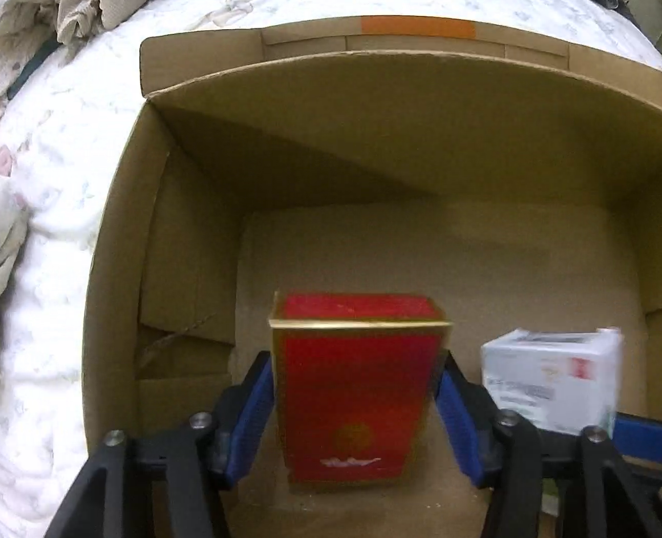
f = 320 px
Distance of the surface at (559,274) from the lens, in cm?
about 15.0 cm
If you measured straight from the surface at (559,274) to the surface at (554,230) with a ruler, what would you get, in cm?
about 2.8 cm
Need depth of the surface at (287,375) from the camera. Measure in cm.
about 9.6 cm
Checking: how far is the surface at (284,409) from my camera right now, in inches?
about 4.0 in
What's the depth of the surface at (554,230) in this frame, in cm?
about 15.8 cm
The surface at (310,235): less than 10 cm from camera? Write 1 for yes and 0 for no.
0
